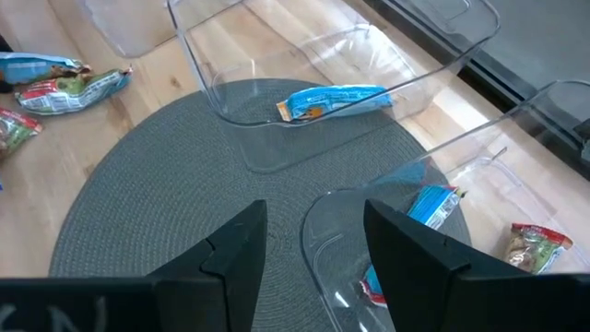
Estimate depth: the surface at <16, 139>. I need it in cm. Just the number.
30.2
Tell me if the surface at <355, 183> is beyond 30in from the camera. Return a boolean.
false
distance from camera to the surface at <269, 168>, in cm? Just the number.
30.1
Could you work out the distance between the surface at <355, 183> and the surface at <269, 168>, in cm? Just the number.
8.6
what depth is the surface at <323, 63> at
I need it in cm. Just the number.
36.4
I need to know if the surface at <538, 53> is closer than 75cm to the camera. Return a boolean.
true
